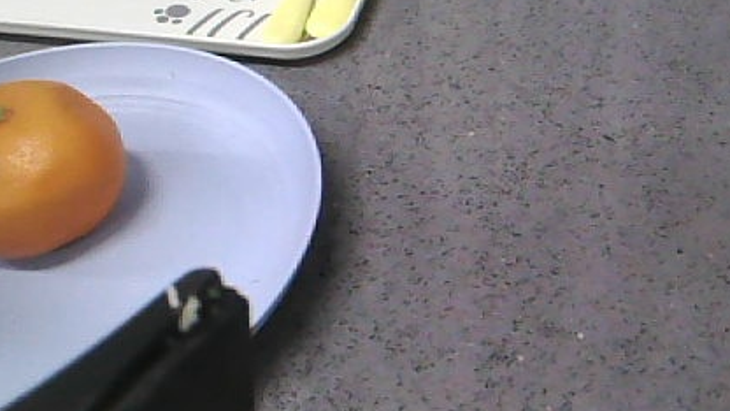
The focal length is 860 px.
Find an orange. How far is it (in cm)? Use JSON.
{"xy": [25, 164], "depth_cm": 32.9}
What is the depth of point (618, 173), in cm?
40.3
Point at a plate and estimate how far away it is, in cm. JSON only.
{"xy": [220, 194], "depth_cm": 38.6}
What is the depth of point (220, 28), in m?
0.486
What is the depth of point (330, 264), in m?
0.362
